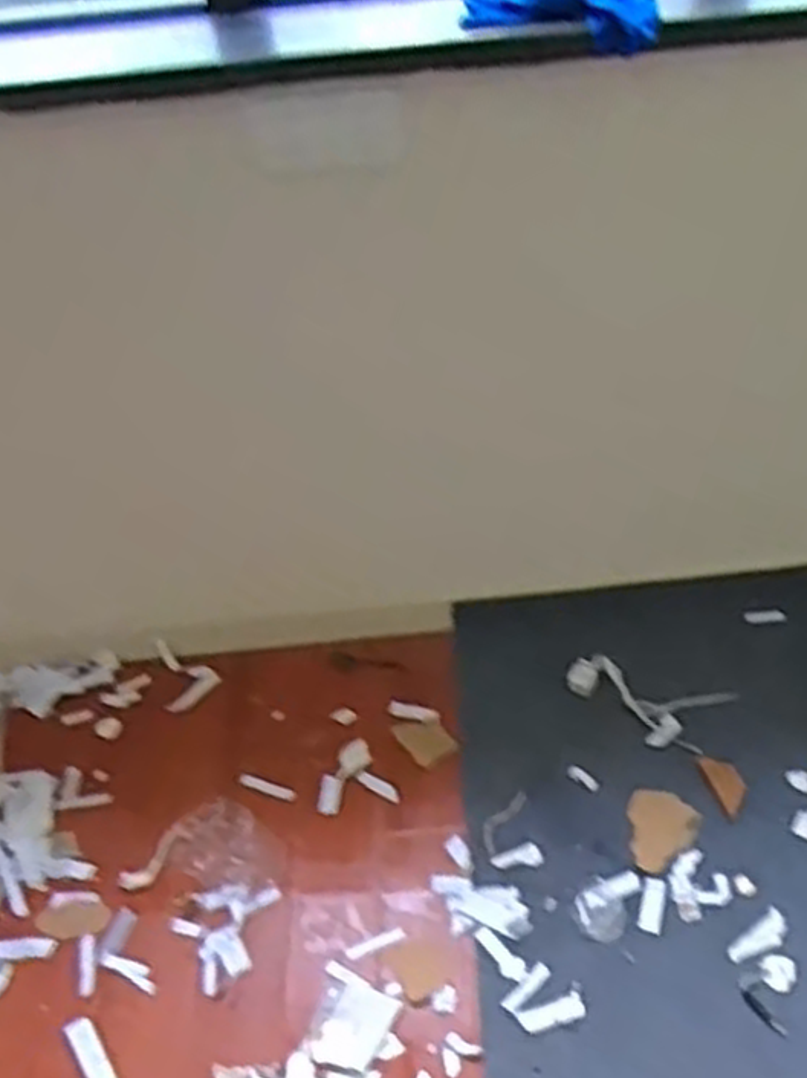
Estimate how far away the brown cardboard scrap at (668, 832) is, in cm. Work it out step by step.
Opposite edges: (657, 790), (657, 875)
True size: about 12.8 cm
Apparent size = 875 - 790 = 85 px
Focal length: about 1090 px
Depth = focal length * true size / apparent size = 1090 * 12.8 / 85 = 164.1 cm
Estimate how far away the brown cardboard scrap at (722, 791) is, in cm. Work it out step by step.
Opposite edges: (697, 757), (735, 819)
True size: about 11.1 cm
Apparent size = sqrt((735 - 697)^2 + (819 - 757)^2) = 73 px
Depth = focal length * true size / apparent size = 1090 * 11.1 / 73 = 165.7 cm
